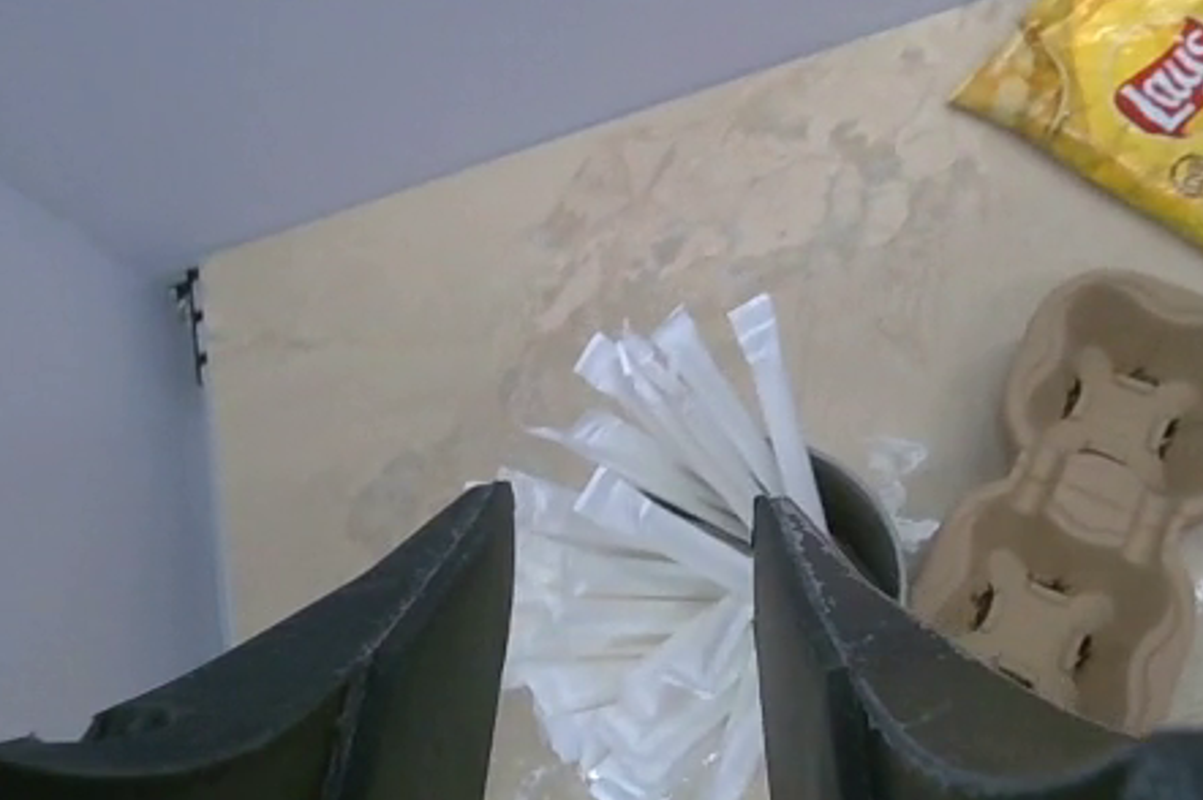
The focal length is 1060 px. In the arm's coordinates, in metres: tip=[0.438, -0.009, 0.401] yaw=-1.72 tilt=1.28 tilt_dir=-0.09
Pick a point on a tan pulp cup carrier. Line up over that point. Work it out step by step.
Tan pulp cup carrier: at (1141, 395)
Where the gripper would land: (813, 732)
Gap right in the picture ~ 0.163 m
Gap up in the picture ~ 0.143 m
Picture right, in the arm's axes = (cos(yaw), sin(yaw)) = (cos(-1.72), sin(-1.72)) = (-0.149, -0.989)
Picture up, in the arm's axes = (-sin(yaw), cos(yaw)) = (0.989, -0.149)
Move = gap right * picture right + gap up * picture up = 0.163 * (-0.149, -0.989) + 0.143 * (0.989, -0.149) = (0.117, -0.183) m
Target = tip + move = (0.438, -0.009) + (0.117, -0.183) = (0.555, -0.192) m
Length of the move = sqrt(0.117**2 + (-0.183)**2) = 0.217 m
Lined up before moving (within 0.02 m)? 0.217 >= 0.02, so no
